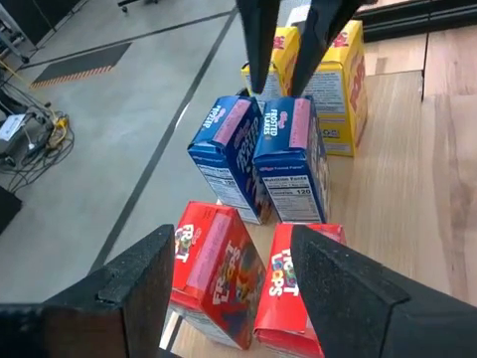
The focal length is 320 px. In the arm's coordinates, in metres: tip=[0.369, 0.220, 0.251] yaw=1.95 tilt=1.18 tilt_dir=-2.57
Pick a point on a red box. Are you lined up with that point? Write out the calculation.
Red box: at (284, 329)
Going straight down, the gripper lands at: (292, 324)
Gap right in the image ≈ -0.005 m
Gap up in the image ≈ -0.001 m
Image right, in the arm's axes = (cos(yaw), sin(yaw)) = (cos(1.95), sin(1.95)) = (-0.370, 0.929)
Image up, in the arm's axes = (-sin(yaw), cos(yaw)) = (-0.929, -0.370)
Move = gap right × image right + gap up × image up = -0.005 × (-0.370, 0.929) + (-0.001) × (-0.929, -0.370) = (0.003, -0.004) m
Target = tip + move = (0.369, 0.220) + (0.003, -0.004) = (0.372, 0.216) m
Length of the move = √(0.003² + (-0.004)²) = 0.005 m
Lined up (within 0.02 m)? 0.005 < 0.02, so yes
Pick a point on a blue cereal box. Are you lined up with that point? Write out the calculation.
Blue cereal box: at (225, 140)
Going straight down, the gripper lands at: (292, 324)
Gap right in the image ≈ -0.027 m
Gap up in the image ≈ 0.155 m
Image right, in the arm's axes = (cos(yaw), sin(yaw)) = (cos(1.95), sin(1.95)) = (-0.370, 0.929)
Image up, in the arm's axes = (-sin(yaw), cos(yaw)) = (-0.929, -0.370)
Move = gap right × image right + gap up × image up = -0.027 × (-0.370, 0.929) + 0.155 × (-0.929, -0.370) = (-0.134, -0.082) m
Target = tip + move = (0.369, 0.220) + (-0.134, -0.082) = (0.235, 0.138) m
Length of the move = √((-0.134)² + (-0.082)²) = 0.157 m
Lined up (within 0.02 m)? 0.157 ≥ 0.02, so no
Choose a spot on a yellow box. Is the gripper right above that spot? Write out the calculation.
Yellow box: at (286, 34)
Going straight down, the gripper lands at: (292, 324)
Gap right in the image ≈ 0.053 m
Gap up in the image ≈ 0.282 m
Image right, in the arm's axes = (cos(yaw), sin(yaw)) = (cos(1.95), sin(1.95)) = (-0.370, 0.929)
Image up, in the arm's axes = (-sin(yaw), cos(yaw)) = (-0.929, -0.370)
Move = gap right × image right + gap up × image up = 0.053 × (-0.370, 0.929) + 0.282 × (-0.929, -0.370) = (-0.282, -0.055) m
Target = tip + move = (0.369, 0.220) + (-0.282, -0.055) = (0.087, 0.165) m
Length of the move = √((-0.282)² + (-0.055)²) = 0.287 m
Lined up (within 0.02 m)? 0.287 ≥ 0.02, so no
